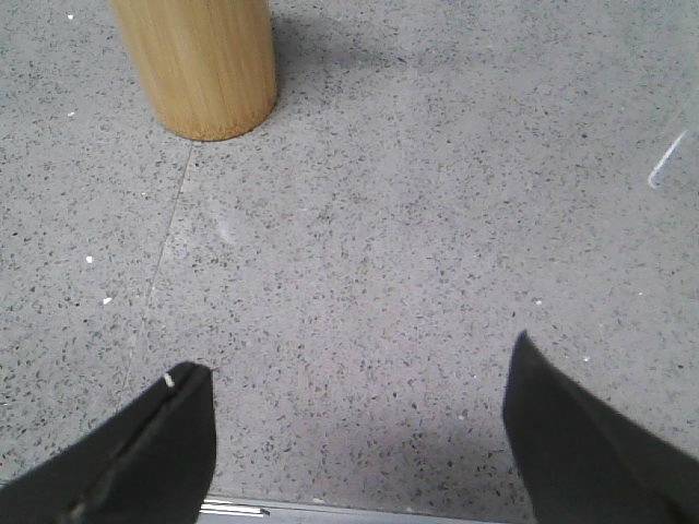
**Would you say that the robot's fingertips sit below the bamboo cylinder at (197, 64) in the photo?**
Yes.

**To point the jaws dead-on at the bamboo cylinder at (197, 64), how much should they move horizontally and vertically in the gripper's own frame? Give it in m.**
You'd move 0.081m to the left and 0.062m up.

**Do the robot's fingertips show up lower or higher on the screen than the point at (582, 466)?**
In the frame, the robot's fingertips appear higher than the point at (582, 466).

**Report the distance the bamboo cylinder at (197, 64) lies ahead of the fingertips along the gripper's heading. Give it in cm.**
Approximately 19.6cm.

